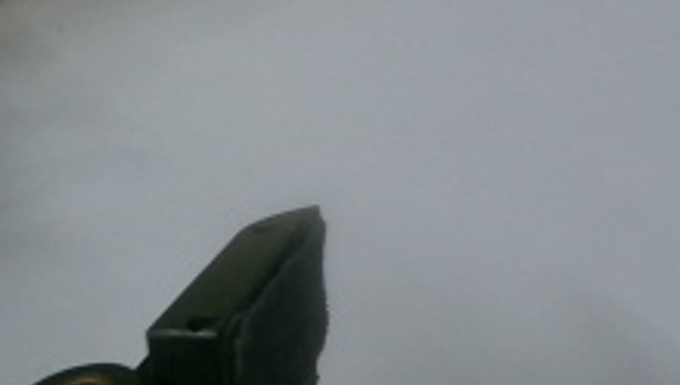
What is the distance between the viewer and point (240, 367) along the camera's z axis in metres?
0.07

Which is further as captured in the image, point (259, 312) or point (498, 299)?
point (498, 299)

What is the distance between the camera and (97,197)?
26.5 centimetres

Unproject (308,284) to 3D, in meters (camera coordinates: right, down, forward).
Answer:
(-0.004, 0.013, 0.096)

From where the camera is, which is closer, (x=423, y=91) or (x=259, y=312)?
(x=259, y=312)

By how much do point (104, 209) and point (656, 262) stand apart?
0.19m

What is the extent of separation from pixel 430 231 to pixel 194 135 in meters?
0.11

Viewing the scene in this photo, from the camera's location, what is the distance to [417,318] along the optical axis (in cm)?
20.5

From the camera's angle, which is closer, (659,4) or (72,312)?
(72,312)

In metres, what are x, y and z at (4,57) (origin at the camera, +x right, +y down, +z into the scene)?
(-0.147, -0.060, 0.337)

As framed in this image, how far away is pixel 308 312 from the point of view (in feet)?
0.31

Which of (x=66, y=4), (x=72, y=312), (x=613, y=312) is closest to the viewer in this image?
(x=613, y=312)

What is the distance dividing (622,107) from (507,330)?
11.4cm

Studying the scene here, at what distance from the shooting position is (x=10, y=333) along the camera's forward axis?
22.7 centimetres

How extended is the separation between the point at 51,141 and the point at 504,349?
0.20 metres

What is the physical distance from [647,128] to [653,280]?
0.238 feet

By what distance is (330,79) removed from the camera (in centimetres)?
29.4

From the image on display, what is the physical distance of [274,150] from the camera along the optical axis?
26.7cm

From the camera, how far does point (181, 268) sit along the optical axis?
234mm

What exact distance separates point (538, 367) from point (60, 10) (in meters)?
0.29

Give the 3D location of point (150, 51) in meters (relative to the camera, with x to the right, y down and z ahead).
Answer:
(-0.082, -0.063, 0.326)

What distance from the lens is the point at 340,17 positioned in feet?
1.07

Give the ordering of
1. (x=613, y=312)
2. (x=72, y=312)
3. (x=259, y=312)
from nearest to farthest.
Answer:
1. (x=259, y=312)
2. (x=613, y=312)
3. (x=72, y=312)
